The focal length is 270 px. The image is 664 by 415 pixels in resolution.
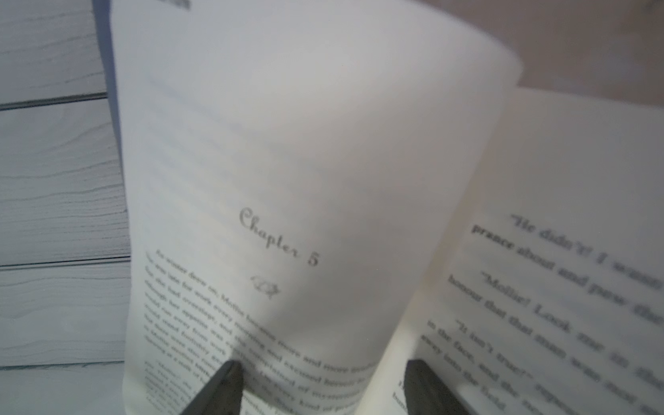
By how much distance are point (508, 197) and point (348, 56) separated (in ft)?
0.183

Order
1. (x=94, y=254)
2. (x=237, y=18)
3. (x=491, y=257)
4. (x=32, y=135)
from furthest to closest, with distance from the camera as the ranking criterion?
1. (x=94, y=254)
2. (x=32, y=135)
3. (x=491, y=257)
4. (x=237, y=18)

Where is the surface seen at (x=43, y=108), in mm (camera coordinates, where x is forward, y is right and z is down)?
(237, -264, -85)

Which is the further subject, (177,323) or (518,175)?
(177,323)

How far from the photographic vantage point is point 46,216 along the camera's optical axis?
0.269 m

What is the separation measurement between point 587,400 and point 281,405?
90 mm

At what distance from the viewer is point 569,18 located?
0.067m

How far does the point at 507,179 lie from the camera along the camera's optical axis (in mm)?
75

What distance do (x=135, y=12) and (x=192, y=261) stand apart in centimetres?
6.6

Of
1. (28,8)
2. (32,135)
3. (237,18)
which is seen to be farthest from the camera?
(32,135)

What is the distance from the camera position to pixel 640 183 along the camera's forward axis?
0.205 feet

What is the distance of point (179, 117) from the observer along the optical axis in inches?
2.73

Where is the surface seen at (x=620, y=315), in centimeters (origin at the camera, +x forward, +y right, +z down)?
(6.6, 6.9, 2.4)

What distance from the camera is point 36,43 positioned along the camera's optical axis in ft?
0.725

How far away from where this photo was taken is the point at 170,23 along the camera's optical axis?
0.064 m

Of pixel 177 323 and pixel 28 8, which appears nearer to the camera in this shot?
pixel 177 323

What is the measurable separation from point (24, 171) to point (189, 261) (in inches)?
11.71

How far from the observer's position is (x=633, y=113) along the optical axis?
0.062m

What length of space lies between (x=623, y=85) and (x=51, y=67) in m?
0.368

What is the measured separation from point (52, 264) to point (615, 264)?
447 millimetres

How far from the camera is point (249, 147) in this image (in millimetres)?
66

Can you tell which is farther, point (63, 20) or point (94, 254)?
point (94, 254)

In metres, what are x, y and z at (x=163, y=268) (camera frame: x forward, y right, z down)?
(0.093, -0.060, 0.020)
